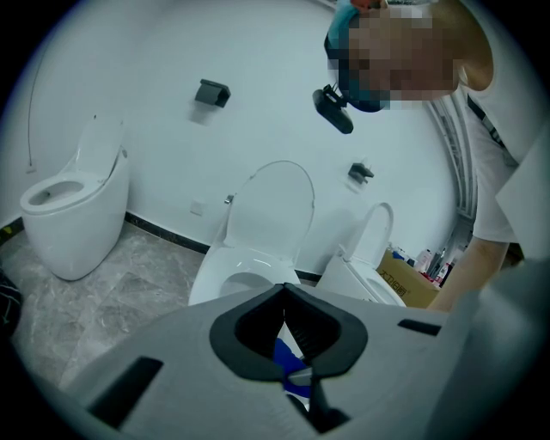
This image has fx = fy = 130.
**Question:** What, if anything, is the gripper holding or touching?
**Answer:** I can't tell for certain, but something blue and white is visible between the black jaws.

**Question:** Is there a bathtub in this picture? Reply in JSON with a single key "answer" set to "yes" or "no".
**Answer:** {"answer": "no"}

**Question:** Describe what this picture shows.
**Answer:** A wide-angle view from a gripper shows a white-walled room with three white toilets on a grey tiled floor, a cardboard box to the right, and a person with a blurred face leaning in from the upper right.

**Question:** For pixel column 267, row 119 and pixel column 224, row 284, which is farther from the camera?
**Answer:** pixel column 267, row 119

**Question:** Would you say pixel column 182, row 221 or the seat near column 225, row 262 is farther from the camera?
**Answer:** pixel column 182, row 221

